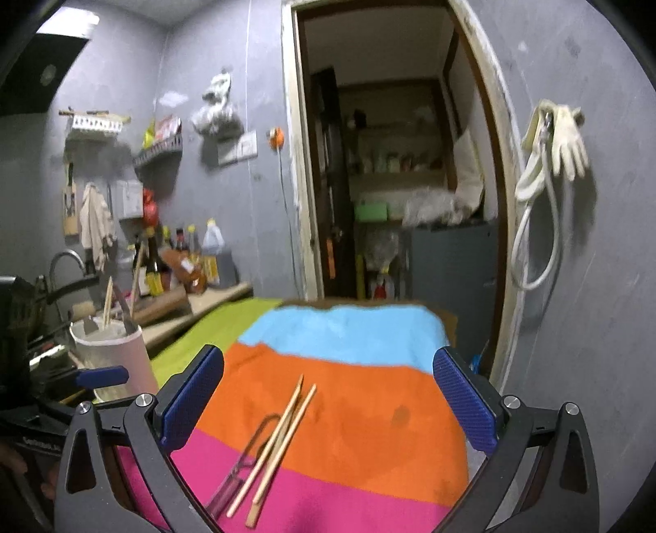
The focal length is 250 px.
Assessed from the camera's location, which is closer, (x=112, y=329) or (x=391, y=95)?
(x=112, y=329)

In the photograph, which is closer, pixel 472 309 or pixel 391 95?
pixel 472 309

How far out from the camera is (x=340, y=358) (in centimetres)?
36.4

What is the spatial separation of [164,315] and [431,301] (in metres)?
1.073

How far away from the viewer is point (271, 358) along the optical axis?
0.382 meters

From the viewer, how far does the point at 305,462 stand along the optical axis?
0.629 feet

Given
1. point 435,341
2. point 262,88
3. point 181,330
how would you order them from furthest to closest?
point 262,88 > point 181,330 > point 435,341

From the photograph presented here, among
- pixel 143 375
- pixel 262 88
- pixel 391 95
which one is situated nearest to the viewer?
pixel 143 375

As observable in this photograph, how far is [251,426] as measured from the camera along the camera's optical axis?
24.4cm

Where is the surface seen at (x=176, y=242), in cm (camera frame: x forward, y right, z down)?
(94.9, -64.6, -13.4)

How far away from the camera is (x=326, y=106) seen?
1409mm

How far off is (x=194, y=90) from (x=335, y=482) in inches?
51.49

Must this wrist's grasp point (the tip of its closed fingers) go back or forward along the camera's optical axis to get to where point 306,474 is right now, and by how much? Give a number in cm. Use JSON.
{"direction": "forward", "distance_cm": 4.8}

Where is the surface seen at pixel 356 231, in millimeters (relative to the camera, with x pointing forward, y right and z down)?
(2006, 246, -341)

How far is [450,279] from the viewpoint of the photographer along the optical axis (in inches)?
41.67

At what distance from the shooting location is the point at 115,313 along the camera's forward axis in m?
0.678

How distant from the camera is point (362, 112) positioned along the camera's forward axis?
177.8 cm

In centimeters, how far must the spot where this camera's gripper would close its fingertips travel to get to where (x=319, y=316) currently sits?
37.5

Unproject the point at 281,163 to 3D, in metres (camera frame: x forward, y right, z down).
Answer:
(0.777, -0.146, -0.367)

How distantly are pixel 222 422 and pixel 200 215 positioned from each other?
859 mm

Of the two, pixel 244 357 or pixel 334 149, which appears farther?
pixel 334 149

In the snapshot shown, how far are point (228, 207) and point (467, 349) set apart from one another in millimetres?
1292

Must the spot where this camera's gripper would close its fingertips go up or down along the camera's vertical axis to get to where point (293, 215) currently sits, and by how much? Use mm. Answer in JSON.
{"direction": "up", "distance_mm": 230}

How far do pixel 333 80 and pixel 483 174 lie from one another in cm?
115.0

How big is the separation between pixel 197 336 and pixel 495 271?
121.7cm

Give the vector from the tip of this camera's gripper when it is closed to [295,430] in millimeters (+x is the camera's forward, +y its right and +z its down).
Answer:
(106, -34, 134)

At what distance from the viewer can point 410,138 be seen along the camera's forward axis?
1.752m
